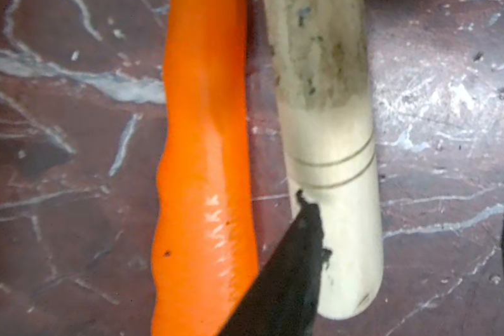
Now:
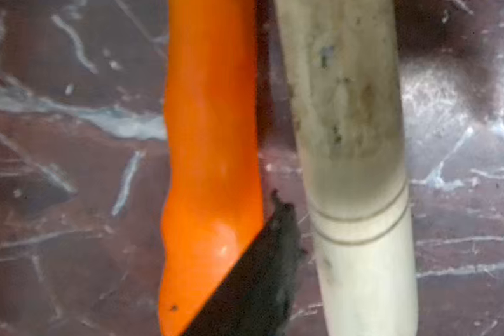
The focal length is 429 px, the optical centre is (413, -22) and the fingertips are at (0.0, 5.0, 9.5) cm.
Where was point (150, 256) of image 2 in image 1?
[144, 215]
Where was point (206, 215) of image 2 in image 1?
[199, 165]
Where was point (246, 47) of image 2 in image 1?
[238, 15]
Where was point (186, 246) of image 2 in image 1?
[180, 194]
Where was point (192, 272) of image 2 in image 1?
[185, 218]
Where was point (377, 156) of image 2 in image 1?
[346, 108]
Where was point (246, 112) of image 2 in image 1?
[237, 75]
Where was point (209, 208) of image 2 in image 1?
[202, 158]
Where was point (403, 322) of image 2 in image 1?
[369, 266]
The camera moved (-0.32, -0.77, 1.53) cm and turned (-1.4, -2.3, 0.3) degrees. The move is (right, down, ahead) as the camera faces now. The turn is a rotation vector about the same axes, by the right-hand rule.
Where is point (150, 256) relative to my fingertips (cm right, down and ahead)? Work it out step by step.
In image 1: (144, 215)
Lens distortion: small
With the camera's turn undone = (144, 215) rotated by (1.4, 2.3, -0.3) degrees = (172, 197)
Shift in y = 197 - 256 = -59 px
Pixels from centre = 197 - (-22) = 219 px
Depth = (focal length * move down - pixels from centre * move ahead) / shift = (429 * (-0.77) - 219 * 1.53) / (-59) = (-330.33 - 335.07) / (-59) = -665.4 / (-59) = 11.3 cm
Right of the camera ~ -7.0 cm
Down from the camera ~ 6.9 cm
From the fingertips = (right, down, depth) - fingertips = (-7.0, 6.9, 11.3) - (0.0, 5.0, 9.5) = (-7.0, 1.9, 1.8) cm
Between the fingers? no
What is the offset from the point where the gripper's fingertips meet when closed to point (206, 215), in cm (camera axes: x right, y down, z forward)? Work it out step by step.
In image 1: (199, 165)
Lens distortion: small
With the camera's turn undone = (199, 165) rotated by (1.4, 2.3, -0.3) degrees = (223, 150)
Shift in y = 150 - 215 = -65 px
Pixels from centre = 150 - (-22) = 172 px
Depth = (focal length * move down - pixels from centre * move ahead) / shift = (429 * (-0.77) - 172 * 1.53) / (-65) = (-330.33 - 263.16) / (-65) = -593.49 / (-65) = 9.1 cm
Right of the camera ~ -4.4 cm
Down from the camera ~ 4.7 cm
From the fingertips = (right, down, depth) - fingertips = (-4.4, 4.7, 9.1) - (0.0, 5.0, 9.5) = (-4.4, -0.3, -0.4) cm
Between the fingers? maybe
